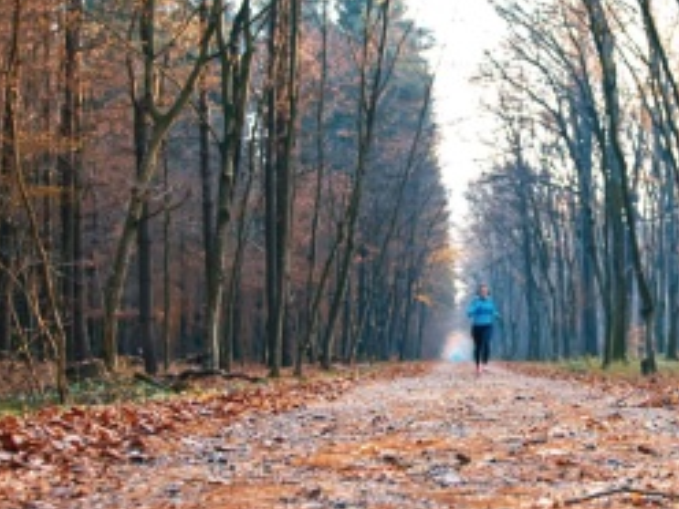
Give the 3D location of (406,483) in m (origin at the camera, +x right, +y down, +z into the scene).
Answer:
(0.37, 1.21, 5.46)

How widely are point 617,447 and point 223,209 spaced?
13475 millimetres

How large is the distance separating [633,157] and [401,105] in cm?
1062

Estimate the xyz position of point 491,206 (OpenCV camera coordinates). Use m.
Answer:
(8.04, -2.53, 53.22)

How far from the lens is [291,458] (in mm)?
6863

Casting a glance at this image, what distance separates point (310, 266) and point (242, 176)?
15.5 ft

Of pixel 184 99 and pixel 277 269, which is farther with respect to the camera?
pixel 277 269

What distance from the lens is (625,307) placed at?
2992 cm

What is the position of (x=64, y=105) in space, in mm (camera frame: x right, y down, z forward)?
(-4417, -2494, 18077)

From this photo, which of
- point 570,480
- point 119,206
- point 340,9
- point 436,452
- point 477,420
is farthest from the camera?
point 340,9

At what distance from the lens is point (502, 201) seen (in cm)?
4671

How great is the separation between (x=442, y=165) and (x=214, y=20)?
33652mm

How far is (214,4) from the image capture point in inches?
666

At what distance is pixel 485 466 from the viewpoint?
6.05m

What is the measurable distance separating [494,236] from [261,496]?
199 ft

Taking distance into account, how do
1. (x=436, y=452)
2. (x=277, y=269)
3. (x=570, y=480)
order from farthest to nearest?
(x=277, y=269) → (x=436, y=452) → (x=570, y=480)

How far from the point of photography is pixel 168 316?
3230cm

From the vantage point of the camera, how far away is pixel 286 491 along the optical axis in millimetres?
5312

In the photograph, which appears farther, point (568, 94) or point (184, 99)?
point (568, 94)

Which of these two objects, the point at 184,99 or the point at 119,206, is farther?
the point at 119,206

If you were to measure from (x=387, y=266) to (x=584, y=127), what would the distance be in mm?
14347

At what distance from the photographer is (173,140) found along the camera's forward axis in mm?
35632

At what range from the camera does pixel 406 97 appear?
142 ft
